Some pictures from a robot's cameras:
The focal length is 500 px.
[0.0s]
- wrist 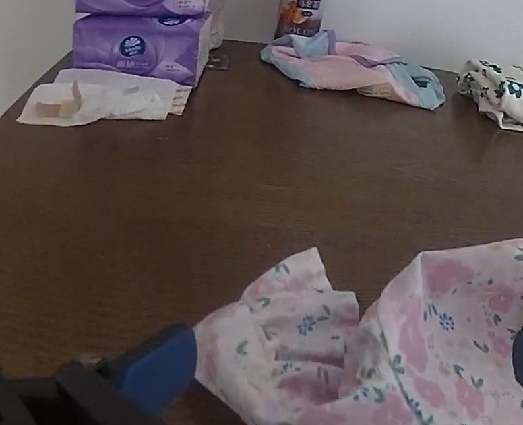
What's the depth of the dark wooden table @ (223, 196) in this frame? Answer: 35.5 centimetres
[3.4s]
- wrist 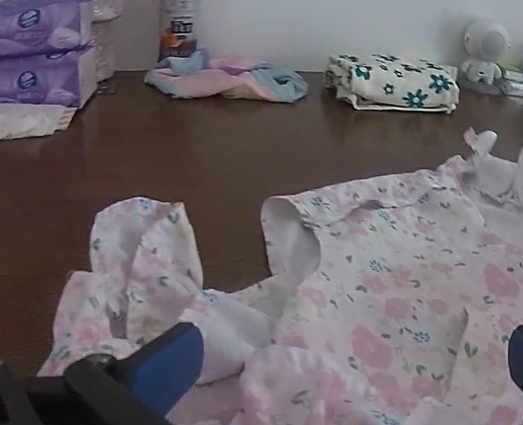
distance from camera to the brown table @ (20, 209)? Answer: 37.9 centimetres
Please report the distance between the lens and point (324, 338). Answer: 24.3 centimetres
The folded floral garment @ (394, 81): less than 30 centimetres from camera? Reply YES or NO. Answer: NO
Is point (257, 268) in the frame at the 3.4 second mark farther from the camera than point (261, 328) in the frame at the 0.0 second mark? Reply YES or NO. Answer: YES
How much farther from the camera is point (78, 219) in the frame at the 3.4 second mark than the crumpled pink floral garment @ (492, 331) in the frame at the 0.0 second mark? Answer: 15.1 centimetres
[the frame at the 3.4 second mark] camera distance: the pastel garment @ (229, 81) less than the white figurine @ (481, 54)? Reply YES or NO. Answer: YES
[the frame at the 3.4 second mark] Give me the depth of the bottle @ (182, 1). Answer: 69.1 centimetres
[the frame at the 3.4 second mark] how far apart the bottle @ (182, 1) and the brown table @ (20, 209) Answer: 44.3 centimetres
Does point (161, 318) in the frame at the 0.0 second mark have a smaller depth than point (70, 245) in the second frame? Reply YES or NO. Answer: YES
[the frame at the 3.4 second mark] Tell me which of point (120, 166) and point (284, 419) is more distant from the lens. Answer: Point (120, 166)
